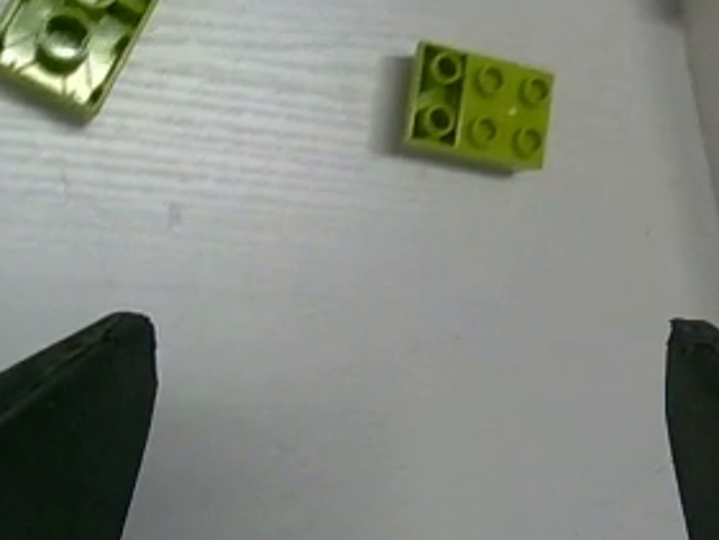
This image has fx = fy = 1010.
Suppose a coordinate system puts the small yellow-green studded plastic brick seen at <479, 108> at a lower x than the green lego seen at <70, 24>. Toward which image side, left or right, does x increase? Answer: Left
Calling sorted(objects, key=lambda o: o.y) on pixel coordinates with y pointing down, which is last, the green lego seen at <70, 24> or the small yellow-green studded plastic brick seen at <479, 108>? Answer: The small yellow-green studded plastic brick
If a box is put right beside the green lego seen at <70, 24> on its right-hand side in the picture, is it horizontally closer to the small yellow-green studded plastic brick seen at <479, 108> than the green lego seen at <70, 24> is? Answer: Yes
